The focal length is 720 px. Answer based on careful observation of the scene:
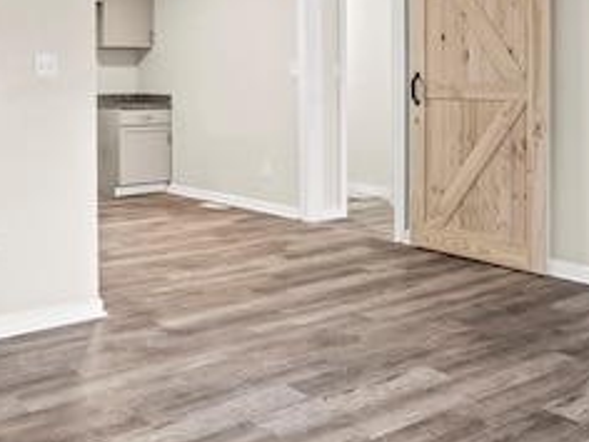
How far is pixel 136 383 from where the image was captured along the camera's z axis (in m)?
2.95

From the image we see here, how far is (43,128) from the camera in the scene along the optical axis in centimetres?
331

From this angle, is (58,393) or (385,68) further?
(385,68)

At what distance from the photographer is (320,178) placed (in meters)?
6.47

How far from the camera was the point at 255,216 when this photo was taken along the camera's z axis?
21.7 feet

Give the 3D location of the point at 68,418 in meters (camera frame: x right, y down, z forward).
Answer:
(-0.81, 0.70, 2.60)

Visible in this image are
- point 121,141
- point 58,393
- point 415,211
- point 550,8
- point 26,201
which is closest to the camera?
point 58,393

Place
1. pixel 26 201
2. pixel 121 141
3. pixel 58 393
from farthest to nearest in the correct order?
pixel 121 141 > pixel 26 201 > pixel 58 393

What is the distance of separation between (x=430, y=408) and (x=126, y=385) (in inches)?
44.2

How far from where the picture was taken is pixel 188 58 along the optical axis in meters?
7.25

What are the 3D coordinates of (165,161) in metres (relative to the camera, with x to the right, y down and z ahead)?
(-1.37, -0.63, 7.62)

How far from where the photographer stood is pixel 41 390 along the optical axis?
279 centimetres

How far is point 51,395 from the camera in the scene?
2.76 meters

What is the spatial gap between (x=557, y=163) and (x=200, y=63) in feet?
11.6

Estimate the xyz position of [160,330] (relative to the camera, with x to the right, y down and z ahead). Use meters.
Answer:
(-0.65, 0.52, 3.56)

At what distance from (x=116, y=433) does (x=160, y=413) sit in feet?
0.72

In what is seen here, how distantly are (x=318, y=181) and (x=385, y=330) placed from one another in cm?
278

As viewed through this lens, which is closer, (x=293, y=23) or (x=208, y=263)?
(x=208, y=263)

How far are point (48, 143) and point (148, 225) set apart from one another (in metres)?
2.65

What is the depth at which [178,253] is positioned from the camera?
16.7 ft

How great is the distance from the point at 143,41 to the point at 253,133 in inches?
70.0

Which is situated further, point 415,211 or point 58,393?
point 415,211

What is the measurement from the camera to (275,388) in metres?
3.03
